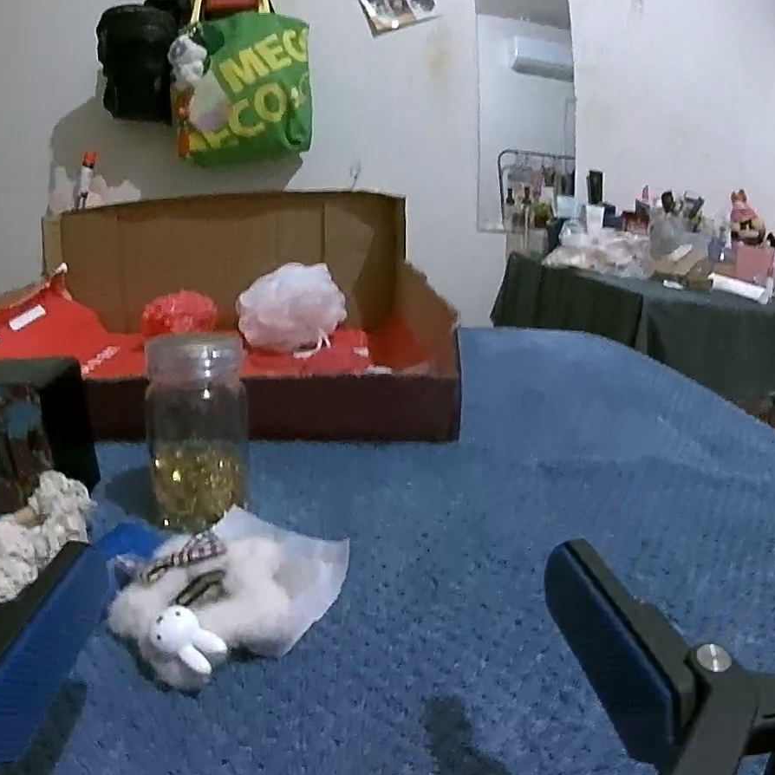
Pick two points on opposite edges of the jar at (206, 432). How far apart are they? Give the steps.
Actual size ≈ 4.1 cm
Opposite edges: (146, 432), (247, 432)
Apparent size = 247 − 146 = 101 px
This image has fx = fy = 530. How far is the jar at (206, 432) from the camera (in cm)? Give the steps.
Distance from the camera = focal length × actual size / apparent size = 530 × 4.1 / 101 = 21.5 cm
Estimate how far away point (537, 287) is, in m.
1.148
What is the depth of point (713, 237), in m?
1.048
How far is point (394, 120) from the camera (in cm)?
124.2
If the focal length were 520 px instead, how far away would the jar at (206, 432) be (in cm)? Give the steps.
Distance from the camera = focal length × actual size / apparent size = 520 × 4.1 / 101 = 21.1 cm
